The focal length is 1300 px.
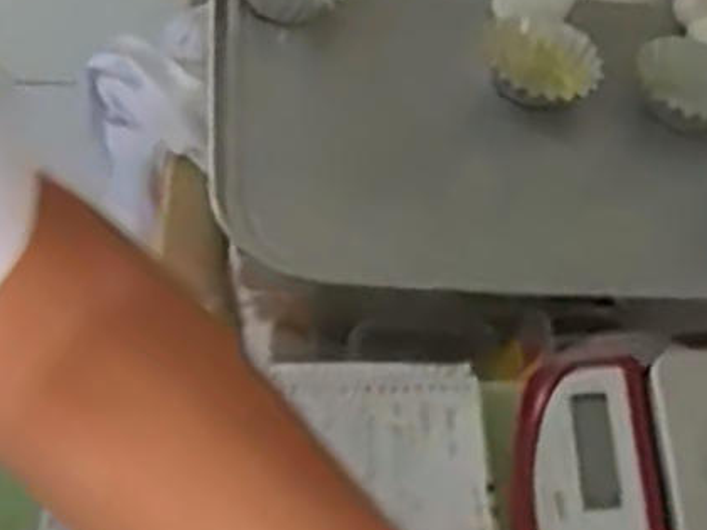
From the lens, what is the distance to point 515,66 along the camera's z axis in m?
1.08

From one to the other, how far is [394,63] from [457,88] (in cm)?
5.4

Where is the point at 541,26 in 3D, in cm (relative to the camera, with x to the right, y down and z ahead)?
(15.3, -19.5, 106.5)

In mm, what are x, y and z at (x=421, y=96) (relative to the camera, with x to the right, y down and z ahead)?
(52, -130, 1002)

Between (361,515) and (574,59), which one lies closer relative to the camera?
(361,515)

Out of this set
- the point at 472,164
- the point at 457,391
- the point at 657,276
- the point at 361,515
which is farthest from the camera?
the point at 472,164

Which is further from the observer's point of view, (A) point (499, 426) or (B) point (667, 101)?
(B) point (667, 101)

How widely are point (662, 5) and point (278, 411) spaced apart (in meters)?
0.82

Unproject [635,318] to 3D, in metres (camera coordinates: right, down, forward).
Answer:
(0.225, 0.043, 1.051)

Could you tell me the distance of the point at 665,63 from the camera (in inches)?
41.74

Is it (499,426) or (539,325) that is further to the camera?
(539,325)

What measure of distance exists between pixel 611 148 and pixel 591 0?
169 millimetres

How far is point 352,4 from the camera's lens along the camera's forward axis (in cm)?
105.8

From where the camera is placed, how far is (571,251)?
916 mm

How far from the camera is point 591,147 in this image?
982 millimetres

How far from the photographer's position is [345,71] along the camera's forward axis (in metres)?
1.02

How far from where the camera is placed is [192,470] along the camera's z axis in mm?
330

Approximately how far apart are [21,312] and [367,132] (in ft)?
2.25

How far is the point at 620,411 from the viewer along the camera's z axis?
0.64 metres

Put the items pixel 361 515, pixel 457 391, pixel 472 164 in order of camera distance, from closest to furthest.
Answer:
pixel 361 515
pixel 457 391
pixel 472 164

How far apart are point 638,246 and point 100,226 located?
0.59 meters

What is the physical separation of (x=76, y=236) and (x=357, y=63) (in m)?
0.68

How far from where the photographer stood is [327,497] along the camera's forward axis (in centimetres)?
33.6
